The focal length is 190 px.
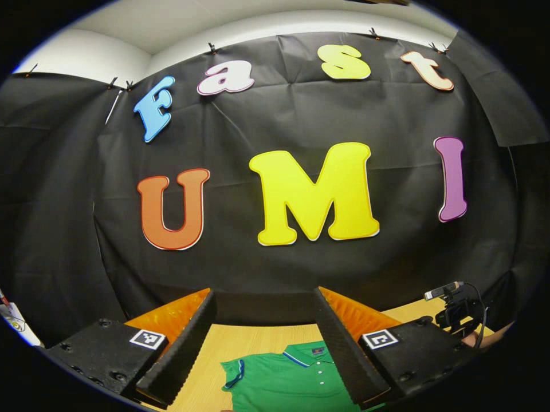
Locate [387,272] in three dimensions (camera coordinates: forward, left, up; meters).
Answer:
(0.452, -0.347, -0.229)

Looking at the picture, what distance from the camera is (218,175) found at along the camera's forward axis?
50.3cm

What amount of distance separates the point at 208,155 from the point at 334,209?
1.316 feet

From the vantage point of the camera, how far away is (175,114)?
504 millimetres

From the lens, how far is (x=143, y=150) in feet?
1.700

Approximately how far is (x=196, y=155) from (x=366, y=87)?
643 mm

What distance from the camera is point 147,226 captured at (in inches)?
19.98

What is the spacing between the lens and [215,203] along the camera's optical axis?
497 mm

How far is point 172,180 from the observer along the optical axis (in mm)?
517

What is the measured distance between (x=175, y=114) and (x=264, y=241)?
1.902 ft

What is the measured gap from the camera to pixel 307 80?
0.473m

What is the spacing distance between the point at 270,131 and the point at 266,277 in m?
0.471

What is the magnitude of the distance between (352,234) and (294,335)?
0.381m

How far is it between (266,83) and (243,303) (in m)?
0.805

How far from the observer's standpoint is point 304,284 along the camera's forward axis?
467 mm

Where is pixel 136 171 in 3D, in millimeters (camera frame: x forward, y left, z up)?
(523, 505, 148)

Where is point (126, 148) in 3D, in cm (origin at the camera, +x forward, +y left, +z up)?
(51.1, 58.0, 26.2)

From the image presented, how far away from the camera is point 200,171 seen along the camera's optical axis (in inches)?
19.92
